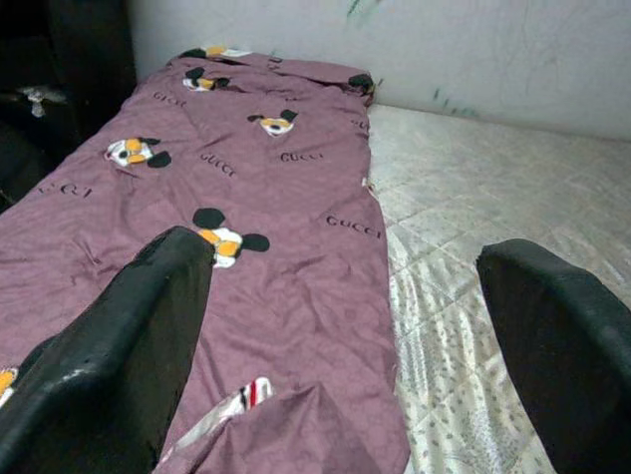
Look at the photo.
Need depth of the quilt at column 275, row 216 from the camera. Tell me briefly.
Answer:
Close to 28.5 in.
What is the distance between the camera and pixel column 50, row 64? Tell me briefly.
Answer:
Its depth is about 38.1 in.
Where along the depth axis is pixel column 351, row 321, counting from the camera? Tell me briefly.
Answer:
Depth: 21.9 in.
Farther one, pixel column 244, row 265 or pixel column 568, row 460? Tell me briefly.
Answer:
Pixel column 244, row 265 is the farther one.
In terms of distance from the camera, does pixel column 340, row 70 exceed pixel column 273, row 459? (yes/no)
Answer:
Yes.
Along the viewing direction, how far away is pixel column 120, row 318? Tell me briefly.
Answer:
The camera is 2.4 in from pixel column 120, row 318.
